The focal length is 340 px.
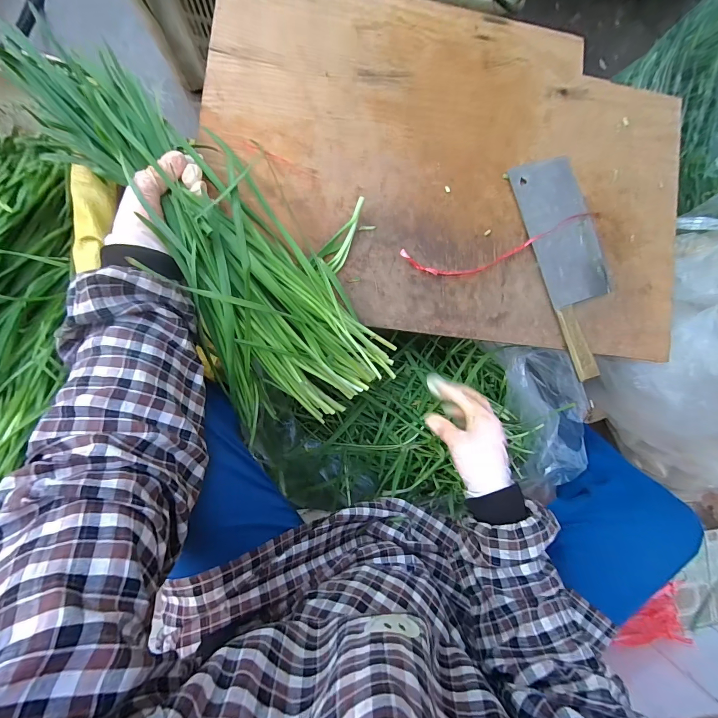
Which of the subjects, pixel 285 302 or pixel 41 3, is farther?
pixel 41 3

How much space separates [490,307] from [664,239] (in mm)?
282

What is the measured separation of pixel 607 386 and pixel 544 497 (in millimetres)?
267

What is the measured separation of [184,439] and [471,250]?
39.3cm

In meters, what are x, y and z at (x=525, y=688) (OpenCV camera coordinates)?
(0.138, 0.271, 0.282)

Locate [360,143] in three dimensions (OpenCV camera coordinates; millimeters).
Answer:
(1, -272, 431)

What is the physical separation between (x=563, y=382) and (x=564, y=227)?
0.218 metres

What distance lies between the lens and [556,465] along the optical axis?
51.3cm

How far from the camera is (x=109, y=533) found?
209 millimetres

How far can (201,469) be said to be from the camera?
12.37 inches

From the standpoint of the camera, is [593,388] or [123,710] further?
[593,388]

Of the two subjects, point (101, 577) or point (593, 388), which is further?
point (593, 388)

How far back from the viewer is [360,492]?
550 millimetres

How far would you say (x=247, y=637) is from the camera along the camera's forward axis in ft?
0.800

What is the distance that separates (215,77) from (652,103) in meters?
0.600

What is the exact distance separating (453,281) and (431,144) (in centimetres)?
18.0

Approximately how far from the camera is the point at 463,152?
45.1cm

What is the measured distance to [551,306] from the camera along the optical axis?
448 millimetres

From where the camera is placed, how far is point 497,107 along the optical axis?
0.458 m

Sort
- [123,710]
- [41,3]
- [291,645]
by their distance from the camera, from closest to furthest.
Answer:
1. [123,710]
2. [291,645]
3. [41,3]

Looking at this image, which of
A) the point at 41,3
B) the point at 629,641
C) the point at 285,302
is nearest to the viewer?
the point at 285,302

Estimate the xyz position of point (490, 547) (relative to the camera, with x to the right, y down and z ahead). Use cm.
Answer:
(13.1, 18.8, 34.1)

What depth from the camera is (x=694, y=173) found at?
25.75 inches
